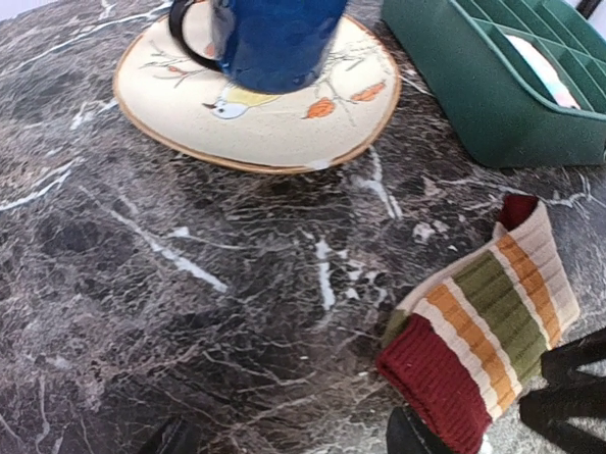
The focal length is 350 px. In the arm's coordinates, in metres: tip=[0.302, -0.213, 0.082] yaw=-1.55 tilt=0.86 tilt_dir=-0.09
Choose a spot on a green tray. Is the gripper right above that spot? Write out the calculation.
Green tray: pixel (456, 92)
Where the gripper would land: (271, 416)
Offset right in the image ~ 0.134 m
Offset up in the image ~ 0.205 m
Image right, in the arm's axes = (cos(yaw), sin(yaw)) = (cos(-1.55), sin(-1.55)) = (0.021, -1.000)
Image up, in the arm's axes = (-sin(yaw), cos(yaw)) = (1.000, 0.021)
Move = offset right * image right + offset up * image up = 0.134 * (0.021, -1.000) + 0.205 * (1.000, 0.021) = (0.208, -0.130) m
New position = tip + move = (0.302, -0.213) + (0.208, -0.130) = (0.510, -0.343) m
Distance to move = sqrt(0.208**2 + (-0.130)**2) = 0.245 m
Lined up (within 0.02 m)? 0.245 >= 0.02, so no
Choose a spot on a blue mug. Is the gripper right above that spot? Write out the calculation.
Blue mug: pixel (273, 35)
Where the gripper would land: (271, 416)
Offset right in the image ~ -0.005 m
Offset up in the image ~ 0.190 m
Image right, in the arm's axes = (cos(yaw), sin(yaw)) = (cos(-1.55), sin(-1.55)) = (0.021, -1.000)
Image up, in the arm's axes = (-sin(yaw), cos(yaw)) = (1.000, 0.021)
Move = offset right * image right + offset up * image up = -0.005 * (0.021, -1.000) + 0.190 * (1.000, 0.021) = (0.190, 0.009) m
New position = tip + move = (0.302, -0.213) + (0.190, 0.009) = (0.492, -0.204) m
Distance to move = sqrt(0.190**2 + 0.009**2) = 0.190 m
Lined up (within 0.02 m)? 0.190 >= 0.02, so no
